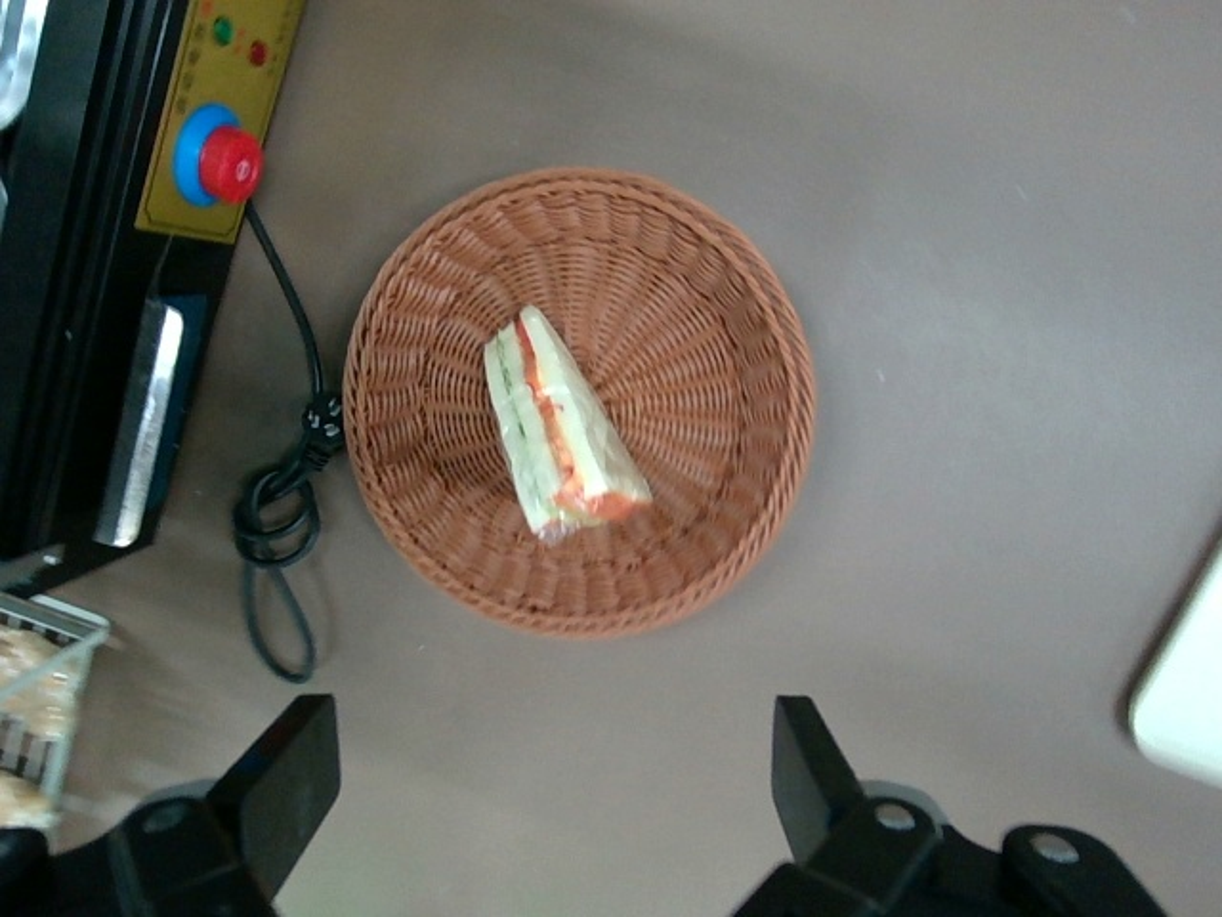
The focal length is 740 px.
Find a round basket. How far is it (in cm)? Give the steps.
Pixel: (745, 344)
Endpoints: (344, 402), (814, 402)
Apparent size = 814 - 344 = 470 px
Real size ≈ 29.1 cm
Distance from the camera = focal length * real size / apparent size = 740 * 29.1 / 470 = 45.8 cm
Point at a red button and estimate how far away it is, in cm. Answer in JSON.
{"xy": [212, 161], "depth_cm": 41.7}
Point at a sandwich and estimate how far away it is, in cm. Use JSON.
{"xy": [558, 428], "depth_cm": 41.4}
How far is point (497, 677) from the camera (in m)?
0.56
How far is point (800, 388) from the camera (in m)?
0.45
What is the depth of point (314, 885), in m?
0.61
